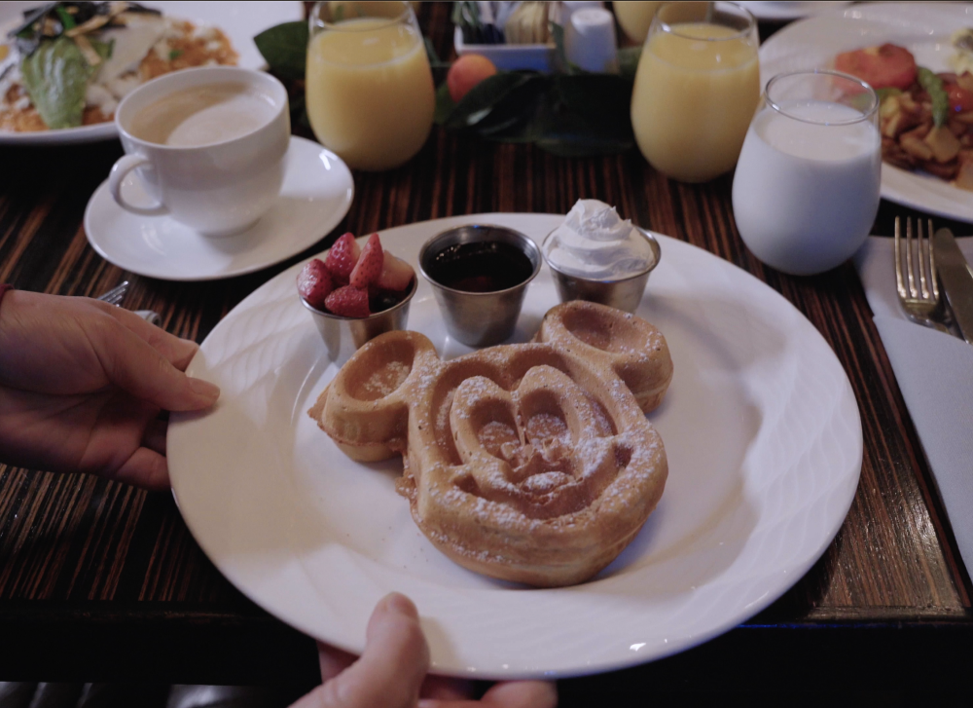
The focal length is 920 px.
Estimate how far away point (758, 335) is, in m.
0.458
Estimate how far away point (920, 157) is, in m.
0.553
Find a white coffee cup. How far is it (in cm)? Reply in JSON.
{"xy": [207, 166], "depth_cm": 48.7}
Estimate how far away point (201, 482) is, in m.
0.387
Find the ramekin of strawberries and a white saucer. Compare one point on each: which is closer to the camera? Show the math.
Ramekin of strawberries: at (356, 293), depth ≈ 43.4 cm
White saucer: at (225, 254), depth ≈ 51.7 cm
Comparison: 43.4 < 51.7
Answer: ramekin of strawberries
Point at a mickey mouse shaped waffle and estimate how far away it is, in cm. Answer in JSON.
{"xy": [516, 438], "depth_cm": 40.5}
